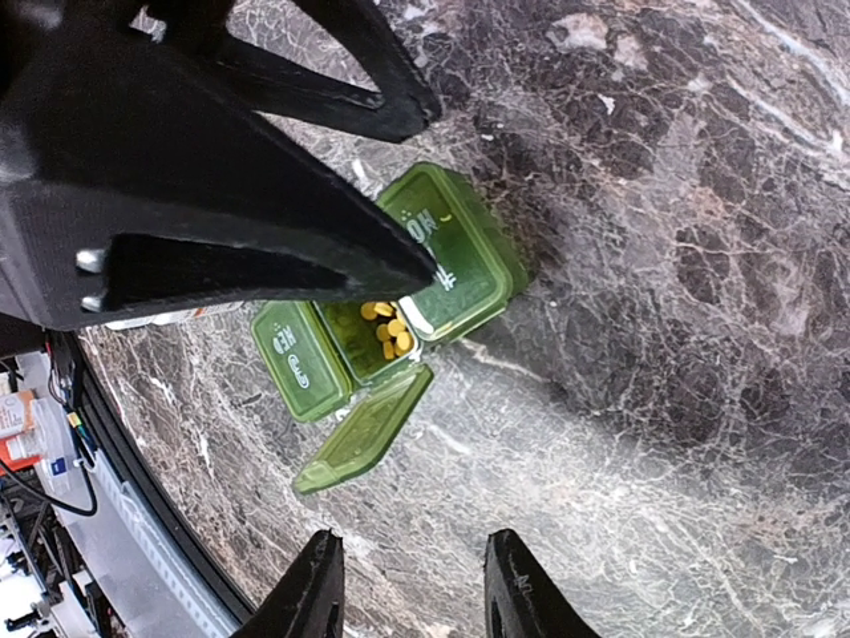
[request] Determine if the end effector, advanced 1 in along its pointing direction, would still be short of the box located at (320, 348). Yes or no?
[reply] yes
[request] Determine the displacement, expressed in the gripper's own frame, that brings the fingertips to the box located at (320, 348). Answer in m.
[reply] left 0.028 m; up 0.022 m; forward 0.054 m
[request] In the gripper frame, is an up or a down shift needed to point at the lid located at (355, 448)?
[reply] up
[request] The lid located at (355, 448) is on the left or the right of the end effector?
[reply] left
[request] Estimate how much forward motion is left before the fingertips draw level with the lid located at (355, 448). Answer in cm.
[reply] 1.2 cm
